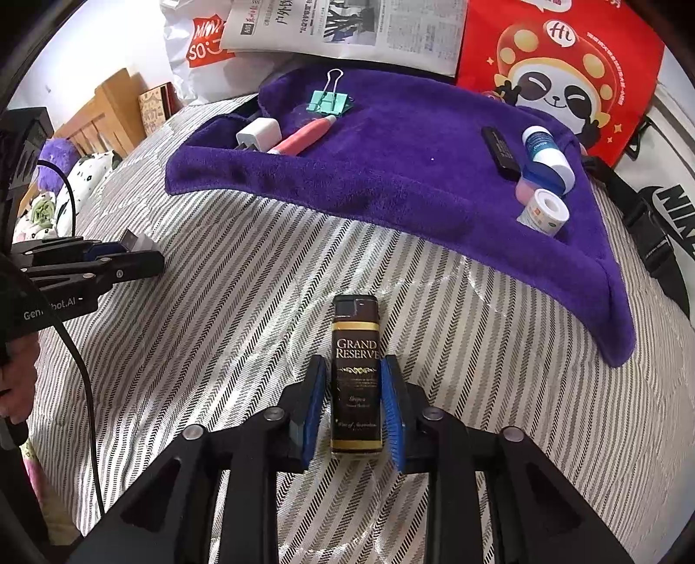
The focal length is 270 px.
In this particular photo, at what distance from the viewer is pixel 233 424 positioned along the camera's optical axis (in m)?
0.11

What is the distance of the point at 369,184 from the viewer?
5.31 inches

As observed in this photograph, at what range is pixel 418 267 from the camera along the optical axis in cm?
15.1

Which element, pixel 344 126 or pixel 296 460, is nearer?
pixel 296 460

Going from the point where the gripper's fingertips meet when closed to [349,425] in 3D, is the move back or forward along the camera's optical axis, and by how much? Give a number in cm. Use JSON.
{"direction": "back", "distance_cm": 2.4}

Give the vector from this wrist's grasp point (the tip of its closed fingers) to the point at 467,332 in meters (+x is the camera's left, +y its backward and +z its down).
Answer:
(-0.060, -0.004, -0.016)

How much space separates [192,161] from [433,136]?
0.21 metres

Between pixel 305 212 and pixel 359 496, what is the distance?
169mm

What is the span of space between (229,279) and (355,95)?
0.826ft

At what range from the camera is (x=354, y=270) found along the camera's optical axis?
0.15 metres

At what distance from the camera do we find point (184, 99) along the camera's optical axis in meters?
0.29

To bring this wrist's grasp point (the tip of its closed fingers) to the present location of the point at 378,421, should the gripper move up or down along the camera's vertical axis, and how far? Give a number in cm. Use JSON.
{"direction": "down", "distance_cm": 1.9}

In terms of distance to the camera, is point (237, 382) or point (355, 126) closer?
point (237, 382)

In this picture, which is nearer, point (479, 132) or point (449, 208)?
point (449, 208)

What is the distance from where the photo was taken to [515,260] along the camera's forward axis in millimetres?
131

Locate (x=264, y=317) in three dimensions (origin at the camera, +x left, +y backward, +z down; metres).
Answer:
(0.049, -0.141, 0.013)

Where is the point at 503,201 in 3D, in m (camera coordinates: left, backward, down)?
(-0.113, -0.171, -0.070)

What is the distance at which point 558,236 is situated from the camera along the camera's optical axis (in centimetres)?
15.5

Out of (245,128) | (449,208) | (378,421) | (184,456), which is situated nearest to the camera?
(184,456)

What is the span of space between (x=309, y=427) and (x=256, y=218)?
0.15 metres

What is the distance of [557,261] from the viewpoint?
0.377ft

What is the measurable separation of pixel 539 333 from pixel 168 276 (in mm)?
243

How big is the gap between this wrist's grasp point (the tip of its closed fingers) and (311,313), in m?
0.04

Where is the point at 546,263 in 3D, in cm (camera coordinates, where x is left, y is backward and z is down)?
(-10.7, -12.0, -1.7)

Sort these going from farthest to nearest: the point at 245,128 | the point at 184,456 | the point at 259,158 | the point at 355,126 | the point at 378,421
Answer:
the point at 355,126 > the point at 245,128 > the point at 259,158 > the point at 378,421 > the point at 184,456

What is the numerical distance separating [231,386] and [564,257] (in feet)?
0.63

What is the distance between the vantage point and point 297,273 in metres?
0.15
